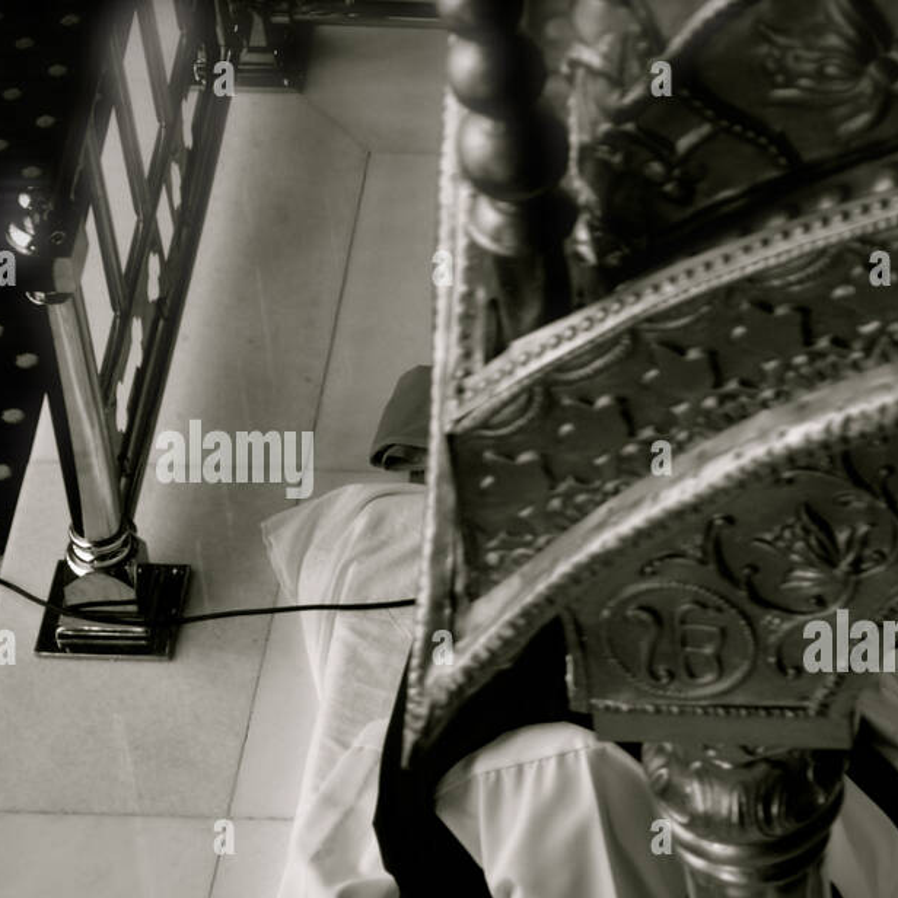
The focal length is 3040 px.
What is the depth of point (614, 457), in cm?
216.3
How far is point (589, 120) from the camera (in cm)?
202.3
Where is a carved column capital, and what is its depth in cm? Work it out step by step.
Pixel: (747, 806)
Opposite edges: (653, 793), (836, 818)
Size in pixels = sqrt((836 - 653)^2 + (818 - 793)^2) = 185 px
Real size ≈ 14.7 cm
Depth = focal length * real size / size in pixels = 3040 * 14.7 / 185 = 241.6 cm
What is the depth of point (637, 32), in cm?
199.6
